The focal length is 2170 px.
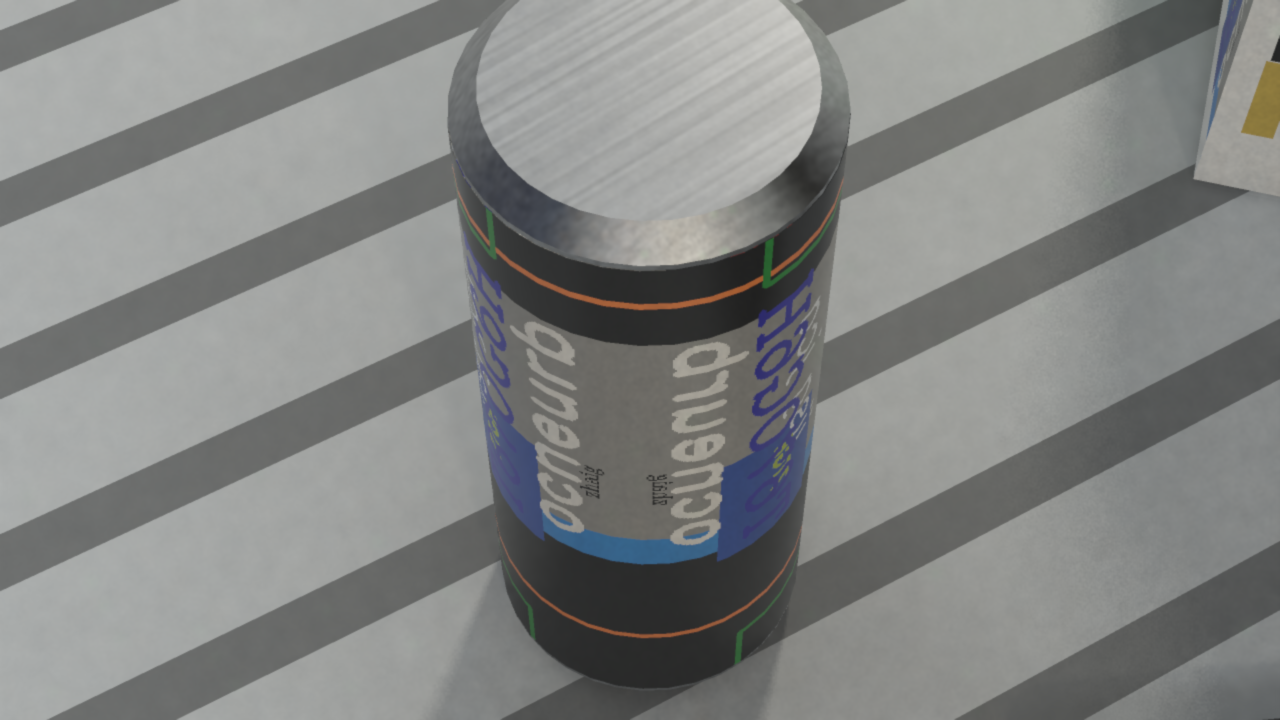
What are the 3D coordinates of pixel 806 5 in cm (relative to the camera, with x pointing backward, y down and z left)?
(-46.9, -7.6, -3.6)

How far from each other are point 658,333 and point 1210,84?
0.691ft

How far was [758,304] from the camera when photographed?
28.6 centimetres

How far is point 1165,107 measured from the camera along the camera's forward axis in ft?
1.487

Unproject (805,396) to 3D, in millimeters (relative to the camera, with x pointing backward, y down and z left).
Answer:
(-322, 5, -25)

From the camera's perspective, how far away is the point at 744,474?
323mm

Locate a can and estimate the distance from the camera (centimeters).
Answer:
(649, 315), 28.1 centimeters

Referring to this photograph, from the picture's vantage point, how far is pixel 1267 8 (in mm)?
398

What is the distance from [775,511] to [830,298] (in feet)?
0.308

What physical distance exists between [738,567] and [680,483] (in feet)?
0.115

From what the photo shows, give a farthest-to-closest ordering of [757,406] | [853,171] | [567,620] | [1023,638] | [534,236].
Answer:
[853,171] → [1023,638] → [567,620] → [757,406] → [534,236]

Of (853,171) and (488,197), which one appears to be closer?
(488,197)

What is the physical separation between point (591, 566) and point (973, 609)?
84 millimetres

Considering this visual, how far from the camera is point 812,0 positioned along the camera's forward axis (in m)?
0.470

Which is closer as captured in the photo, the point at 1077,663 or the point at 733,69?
the point at 733,69

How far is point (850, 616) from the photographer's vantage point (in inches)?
15.32

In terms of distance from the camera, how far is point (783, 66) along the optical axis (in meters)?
0.284

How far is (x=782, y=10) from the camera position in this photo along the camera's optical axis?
28.9cm
